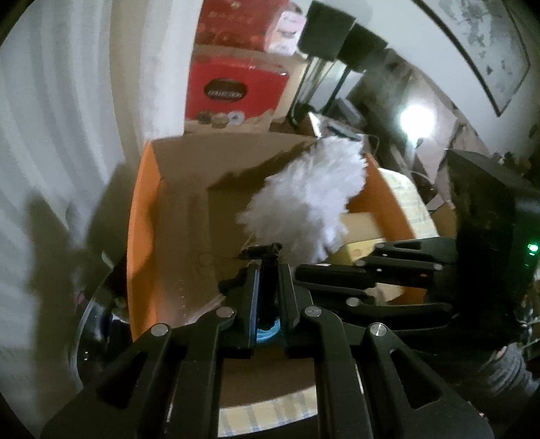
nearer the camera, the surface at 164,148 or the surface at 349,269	the surface at 349,269
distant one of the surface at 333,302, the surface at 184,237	the surface at 184,237
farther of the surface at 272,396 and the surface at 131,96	the surface at 131,96
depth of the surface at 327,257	23.2 cm
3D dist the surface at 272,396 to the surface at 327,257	16.0 cm
